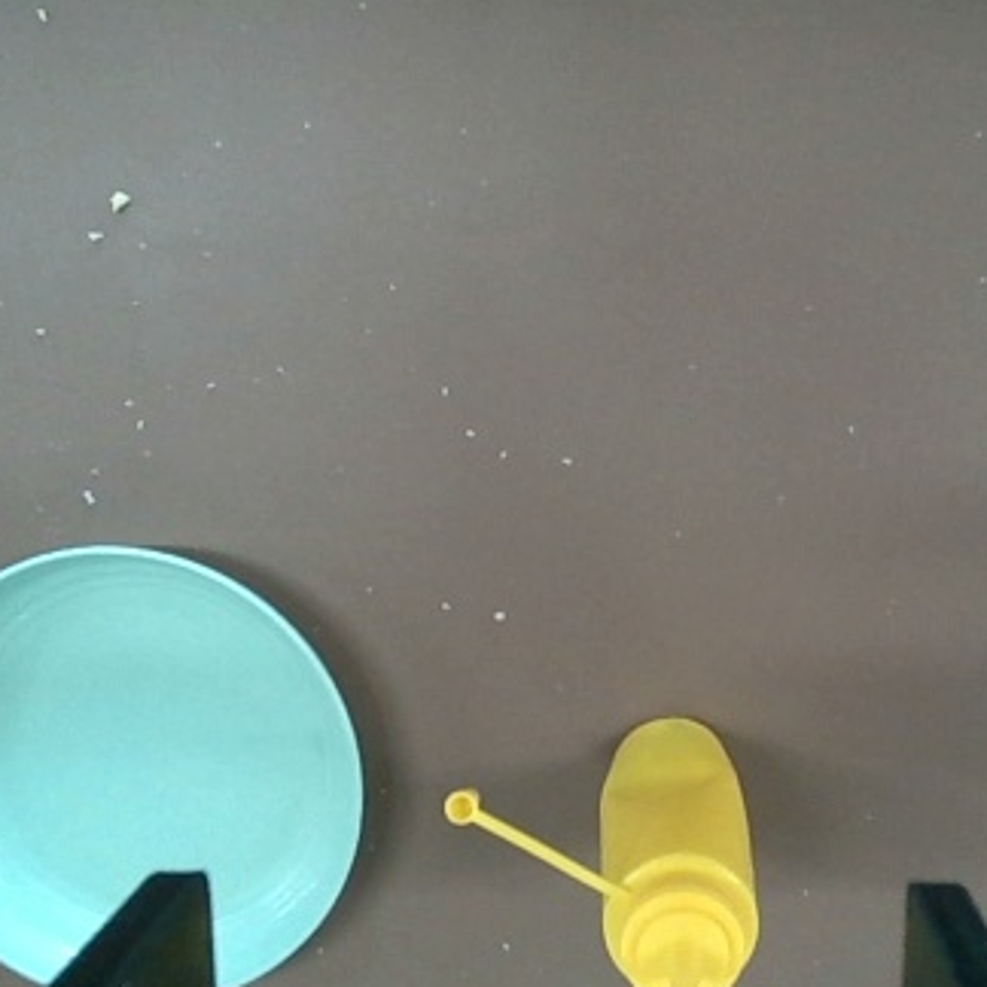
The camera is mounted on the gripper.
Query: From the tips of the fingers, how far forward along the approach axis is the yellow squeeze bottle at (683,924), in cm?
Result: 17.2 centimeters along the approach axis.
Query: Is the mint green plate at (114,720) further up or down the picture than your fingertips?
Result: The mint green plate at (114,720) is further up in the picture.
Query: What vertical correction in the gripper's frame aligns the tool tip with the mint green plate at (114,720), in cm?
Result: The up/down move of the end effector in its own frame that lines it up with the mint green plate at (114,720) is 8.4 centimeters down.
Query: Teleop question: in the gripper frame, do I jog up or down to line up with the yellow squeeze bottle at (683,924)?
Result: To aim directly at the yellow squeeze bottle at (683,924), the end effector must shift, in its own frame, down.
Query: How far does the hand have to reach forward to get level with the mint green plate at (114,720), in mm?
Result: It's 332 millimeters.
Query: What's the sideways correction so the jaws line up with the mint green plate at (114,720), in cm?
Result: 21.4 centimeters to the left to line up with the mint green plate at (114,720).
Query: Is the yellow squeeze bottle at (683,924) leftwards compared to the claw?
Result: No.
